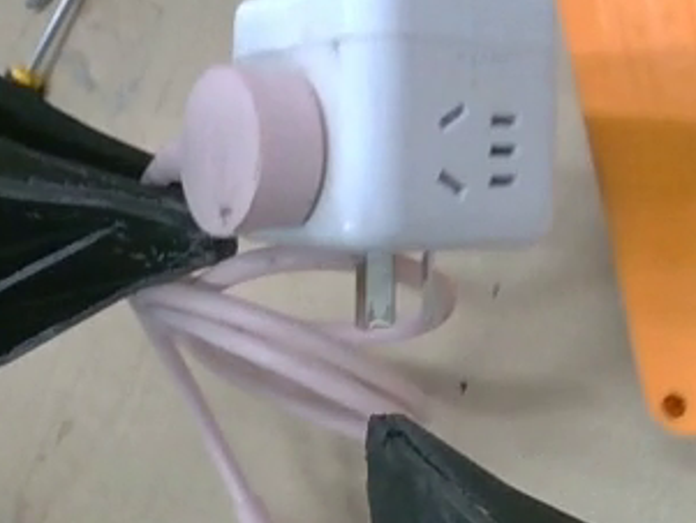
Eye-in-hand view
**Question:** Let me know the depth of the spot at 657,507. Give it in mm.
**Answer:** 285

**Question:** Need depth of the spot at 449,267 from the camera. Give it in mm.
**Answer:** 334

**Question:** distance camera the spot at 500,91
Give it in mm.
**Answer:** 214

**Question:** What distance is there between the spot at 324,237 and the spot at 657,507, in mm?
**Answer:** 136

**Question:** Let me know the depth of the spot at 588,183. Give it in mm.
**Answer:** 309

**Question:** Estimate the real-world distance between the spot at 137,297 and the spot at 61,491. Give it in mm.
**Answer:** 233

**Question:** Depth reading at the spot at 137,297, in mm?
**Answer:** 257

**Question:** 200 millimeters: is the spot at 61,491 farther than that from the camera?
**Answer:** yes

